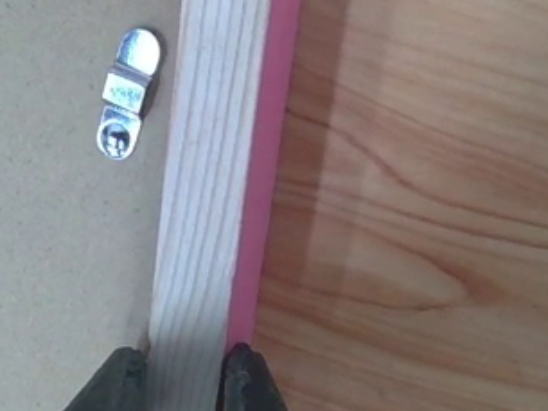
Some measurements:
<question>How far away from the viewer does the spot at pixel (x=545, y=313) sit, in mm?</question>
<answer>136 millimeters or so.</answer>
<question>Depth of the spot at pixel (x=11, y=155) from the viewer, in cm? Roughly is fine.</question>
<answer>15 centimeters.</answer>
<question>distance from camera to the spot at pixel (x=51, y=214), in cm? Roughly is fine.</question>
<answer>It's roughly 15 centimeters from the lens.</answer>
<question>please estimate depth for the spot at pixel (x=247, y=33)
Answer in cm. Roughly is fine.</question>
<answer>13 centimeters from the camera.</answer>
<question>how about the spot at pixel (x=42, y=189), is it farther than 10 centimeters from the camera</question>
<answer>yes</answer>
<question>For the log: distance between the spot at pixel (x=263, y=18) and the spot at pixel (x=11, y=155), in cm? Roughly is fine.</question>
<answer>It comes to 6 centimeters.</answer>
